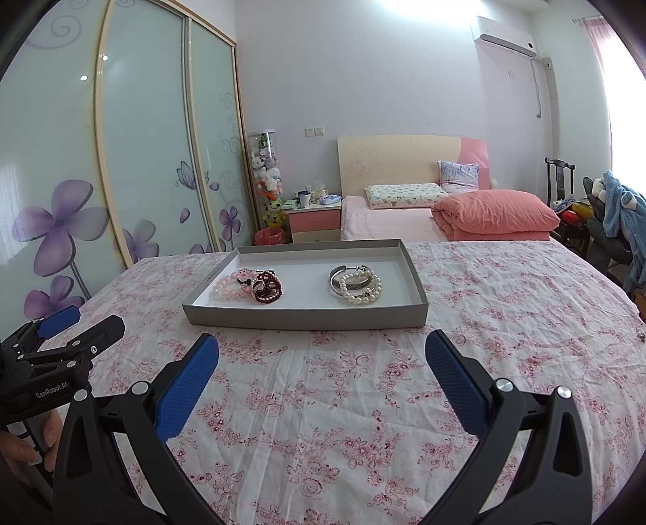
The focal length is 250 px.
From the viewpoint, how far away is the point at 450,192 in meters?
1.83

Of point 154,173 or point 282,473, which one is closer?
point 282,473

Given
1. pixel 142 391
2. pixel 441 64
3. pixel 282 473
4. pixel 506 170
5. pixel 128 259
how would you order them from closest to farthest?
pixel 142 391 → pixel 282 473 → pixel 128 259 → pixel 441 64 → pixel 506 170

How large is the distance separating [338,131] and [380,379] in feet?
7.41

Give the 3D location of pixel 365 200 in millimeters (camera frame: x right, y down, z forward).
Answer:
(361, -520, 2045)

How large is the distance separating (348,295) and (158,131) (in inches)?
56.20

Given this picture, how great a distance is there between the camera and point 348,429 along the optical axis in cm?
17.3

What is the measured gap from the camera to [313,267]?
44.7 cm

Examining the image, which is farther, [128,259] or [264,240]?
[264,240]

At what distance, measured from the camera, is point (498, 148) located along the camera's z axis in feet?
6.21

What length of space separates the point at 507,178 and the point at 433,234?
1.67m

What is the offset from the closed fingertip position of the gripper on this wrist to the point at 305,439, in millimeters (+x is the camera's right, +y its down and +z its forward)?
(-16, 110, 39)

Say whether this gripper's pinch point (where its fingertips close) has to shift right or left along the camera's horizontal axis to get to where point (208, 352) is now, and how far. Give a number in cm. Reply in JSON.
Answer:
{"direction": "left", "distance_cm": 5.1}

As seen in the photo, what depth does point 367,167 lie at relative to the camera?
6.895 ft

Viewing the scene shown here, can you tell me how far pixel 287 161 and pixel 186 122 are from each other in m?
1.10

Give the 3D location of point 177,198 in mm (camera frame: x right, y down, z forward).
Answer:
(-868, -382, 1283)

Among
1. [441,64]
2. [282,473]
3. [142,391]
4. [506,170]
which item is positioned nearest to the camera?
[142,391]

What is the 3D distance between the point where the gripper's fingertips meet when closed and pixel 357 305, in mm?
209

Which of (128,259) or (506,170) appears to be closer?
(128,259)

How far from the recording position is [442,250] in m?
0.46

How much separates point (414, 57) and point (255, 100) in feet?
5.23

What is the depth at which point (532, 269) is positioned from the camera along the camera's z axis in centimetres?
34.1

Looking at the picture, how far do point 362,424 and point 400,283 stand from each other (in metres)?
0.23

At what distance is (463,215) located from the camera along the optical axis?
105.0 centimetres

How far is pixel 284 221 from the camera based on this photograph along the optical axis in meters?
2.23

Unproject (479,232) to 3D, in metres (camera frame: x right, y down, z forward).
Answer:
(0.773, -0.144, 1.044)

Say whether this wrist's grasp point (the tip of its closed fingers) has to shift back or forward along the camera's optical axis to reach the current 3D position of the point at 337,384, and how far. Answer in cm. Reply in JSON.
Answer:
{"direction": "forward", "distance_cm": 9.1}
